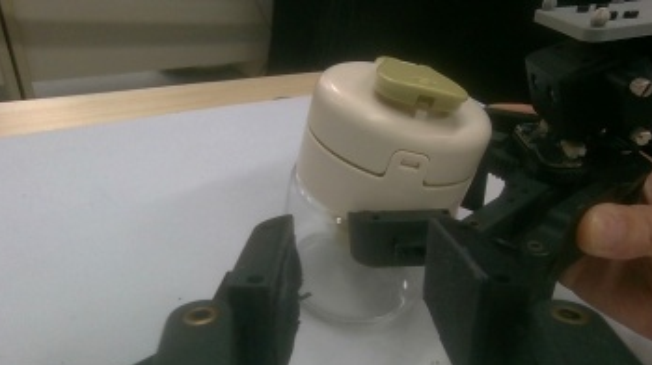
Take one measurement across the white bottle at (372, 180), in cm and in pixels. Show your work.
Actual size ≈ 12.9 cm
Edges: (315, 312), (423, 65)
Size in the image = √((423 − 315)² + (312 − 65)²) = 270 px
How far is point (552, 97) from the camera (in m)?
0.160
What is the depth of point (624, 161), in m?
0.163
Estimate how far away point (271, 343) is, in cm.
7.6
